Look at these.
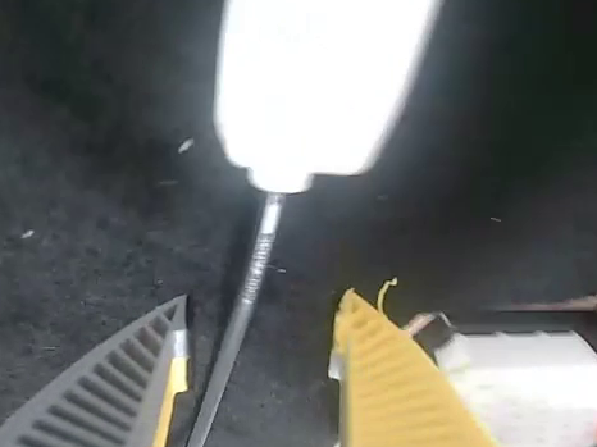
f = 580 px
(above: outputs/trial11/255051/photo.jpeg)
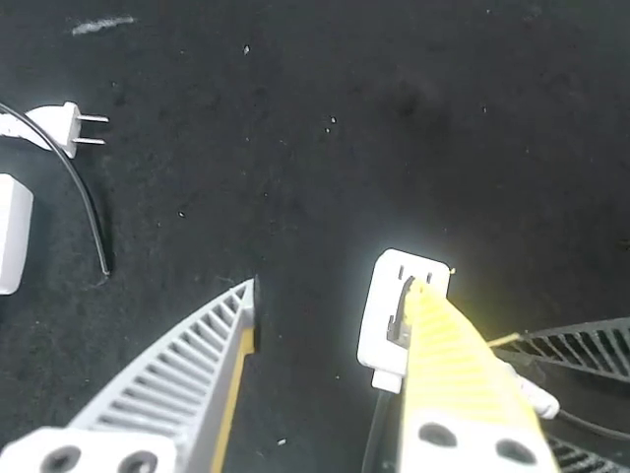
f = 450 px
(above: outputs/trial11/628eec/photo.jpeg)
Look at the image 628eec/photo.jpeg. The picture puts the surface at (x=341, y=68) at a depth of 24.4 centimeters.
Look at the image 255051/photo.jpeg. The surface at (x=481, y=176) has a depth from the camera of 15.2 centimeters.
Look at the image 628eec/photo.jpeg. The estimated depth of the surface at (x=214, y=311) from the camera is 10.7 centimeters.
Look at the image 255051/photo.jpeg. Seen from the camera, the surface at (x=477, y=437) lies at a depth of 8.8 centimeters.
